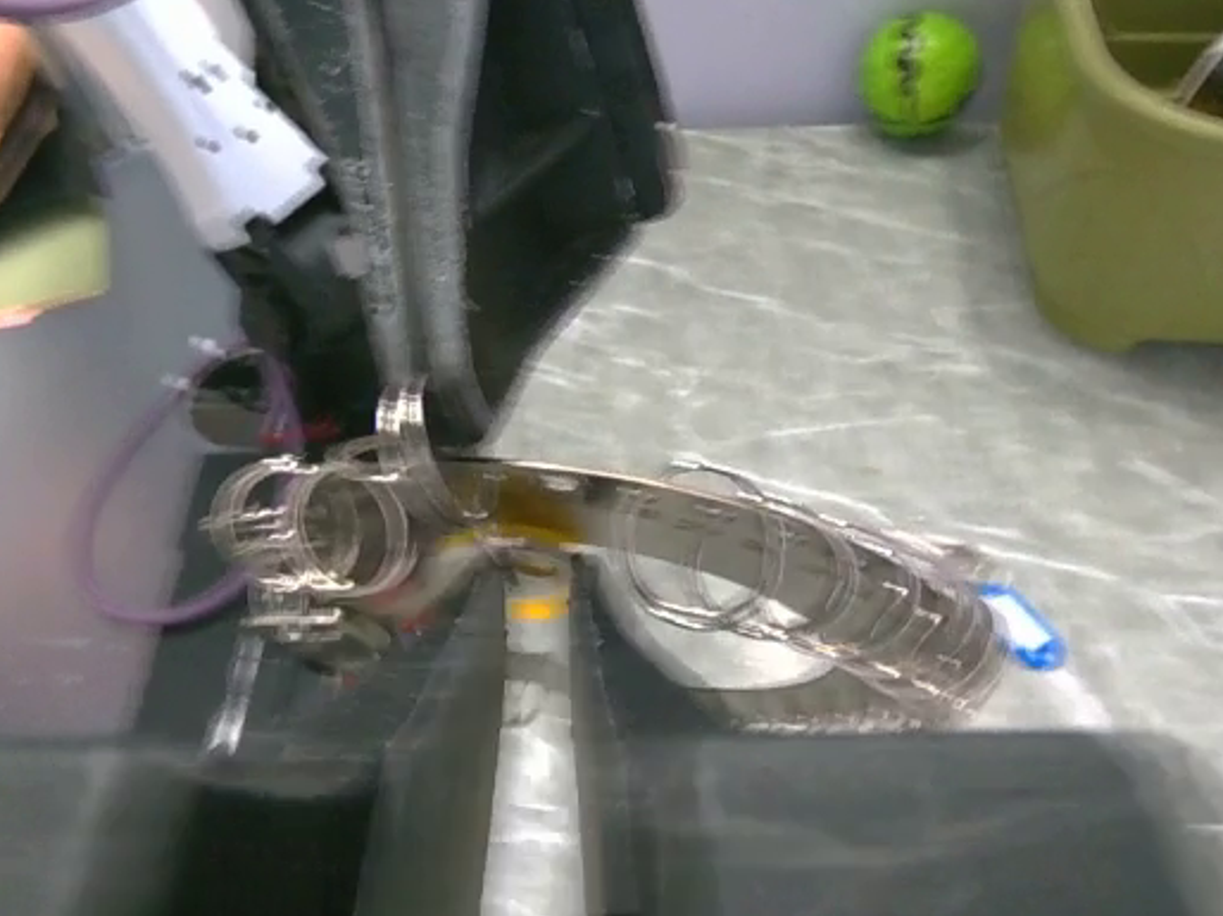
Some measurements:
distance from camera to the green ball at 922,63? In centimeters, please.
62.9 cm
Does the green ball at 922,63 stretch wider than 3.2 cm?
yes
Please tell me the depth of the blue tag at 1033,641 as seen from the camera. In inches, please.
17.7 in
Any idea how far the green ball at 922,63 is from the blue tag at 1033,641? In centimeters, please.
39.9 cm
